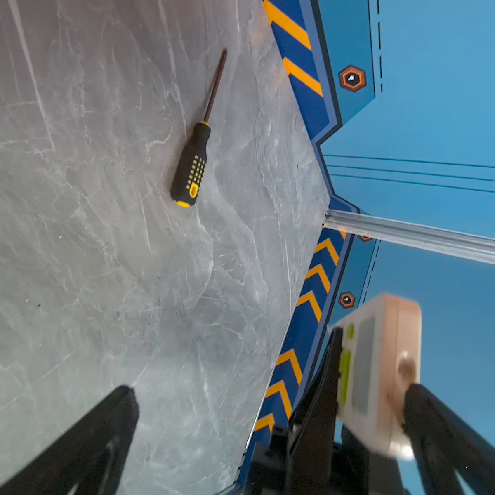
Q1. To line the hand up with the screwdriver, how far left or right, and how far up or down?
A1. 8.7 centimeters to the left, 1.2 centimeters up

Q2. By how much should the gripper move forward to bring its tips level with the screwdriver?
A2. 24.4 centimeters

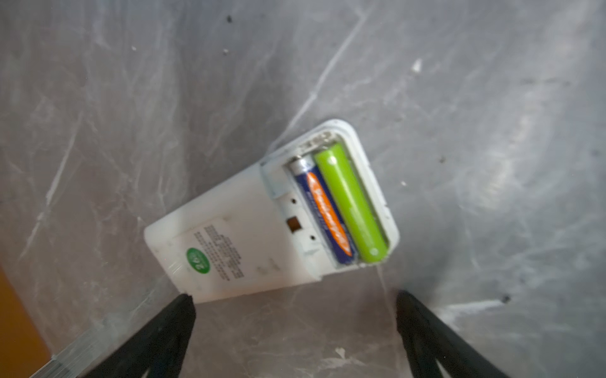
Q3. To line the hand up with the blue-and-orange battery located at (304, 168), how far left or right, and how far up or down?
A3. 0.4 centimeters to the right, 5.8 centimeters up

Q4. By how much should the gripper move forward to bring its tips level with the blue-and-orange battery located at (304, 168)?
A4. 1.0 centimeters

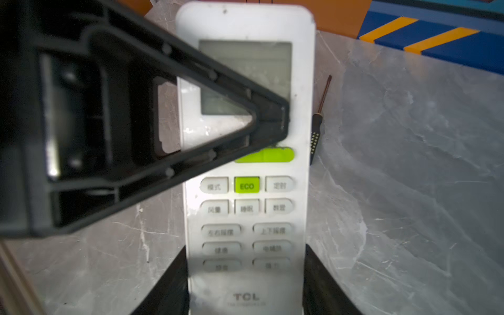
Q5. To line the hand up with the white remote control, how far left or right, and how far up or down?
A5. 0.1 centimeters to the right, 3.7 centimeters up

